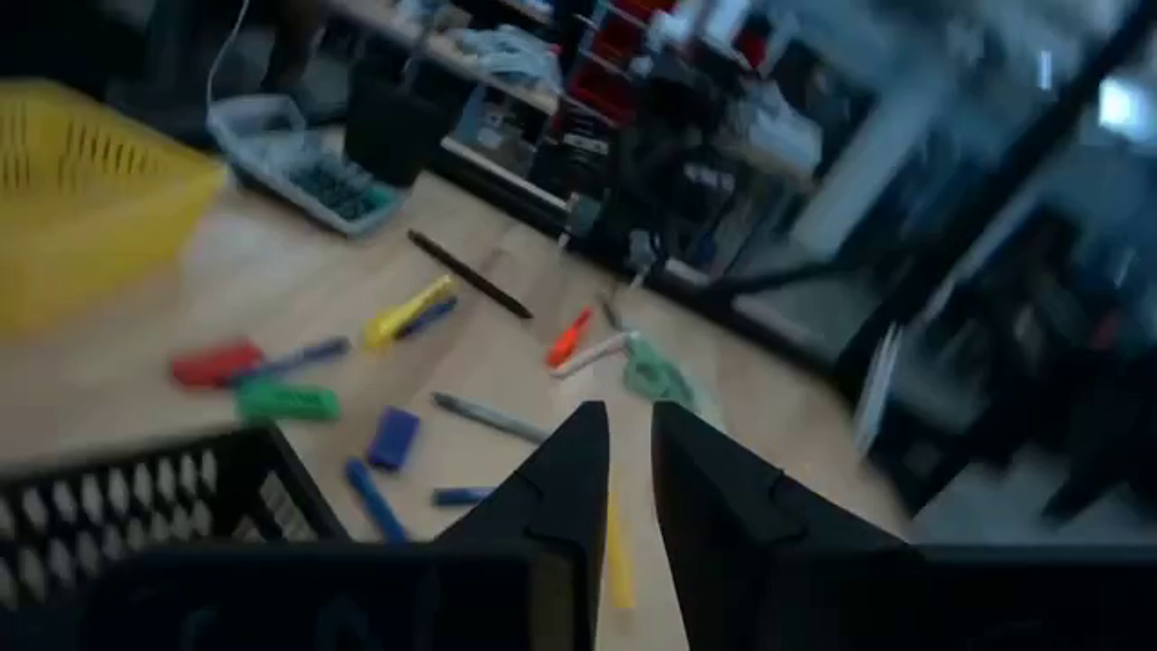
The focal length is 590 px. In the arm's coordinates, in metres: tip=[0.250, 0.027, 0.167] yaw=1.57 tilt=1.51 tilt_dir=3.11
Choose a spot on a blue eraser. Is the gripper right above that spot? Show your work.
Blue eraser: pixel (391, 443)
Where the gripper would land: below the image
Gap right in the image: about -0.040 m
Gap up in the image: about 0.176 m
Image right, in the arm's axes = (cos(yaw), sin(yaw)) = (cos(1.57), sin(1.57)) = (0.001, 1.000)
Image up, in the arm's axes = (-sin(yaw), cos(yaw)) = (-1.000, 0.001)
Move = gap right * image right + gap up * image up = -0.040 * (0.001, 1.000) + 0.176 * (-1.000, 0.001) = (-0.176, -0.040) m
Goal = tip + move = (0.250, 0.027) + (-0.176, -0.040) = (0.074, -0.013) m
Length of the move = sqrt((-0.176)^2 + (-0.040)^2) = 0.180 m
Lined up (within 0.02 m)? 0.180 >= 0.02, so no
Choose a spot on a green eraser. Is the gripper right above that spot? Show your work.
Green eraser: pixel (266, 398)
Where the gripper would land: below the image
Gap right in the image: about -0.107 m
Gap up in the image: about 0.169 m
Image right, in the arm's axes = (cos(yaw), sin(yaw)) = (cos(1.57), sin(1.57)) = (0.001, 1.000)
Image up, in the arm's axes = (-sin(yaw), cos(yaw)) = (-1.000, 0.001)
Move = gap right * image right + gap up * image up = -0.107 * (0.001, 1.000) + 0.169 * (-1.000, 0.001) = (-0.169, -0.107) m
Goal = tip + move = (0.250, 0.027) + (-0.169, -0.107) = (0.081, -0.080) m
Length of the move = sqrt((-0.169)^2 + (-0.107)^2) = 0.200 m
Lined up (within 0.02 m)? 0.200 >= 0.02, so no
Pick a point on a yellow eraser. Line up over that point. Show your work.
Yellow eraser: pixel (384, 328)
Where the gripper would land: below the image
Gap right in the image: about -0.079 m
Gap up in the image: about 0.268 m
Image right, in the arm's axes = (cos(yaw), sin(yaw)) = (cos(1.57), sin(1.57)) = (0.001, 1.000)
Image up, in the arm's axes = (-sin(yaw), cos(yaw)) = (-1.000, 0.001)
Move = gap right * image right + gap up * image up = -0.079 * (0.001, 1.000) + 0.268 * (-1.000, 0.001) = (-0.268, -0.079) m
Goal = tip + move = (0.250, 0.027) + (-0.268, -0.079) = (-0.018, -0.052) m
Length of the move = sqrt((-0.268)^2 + (-0.079)^2) = 0.279 m
Lined up before moving (within 0.02 m)? 0.279 >= 0.02, so no
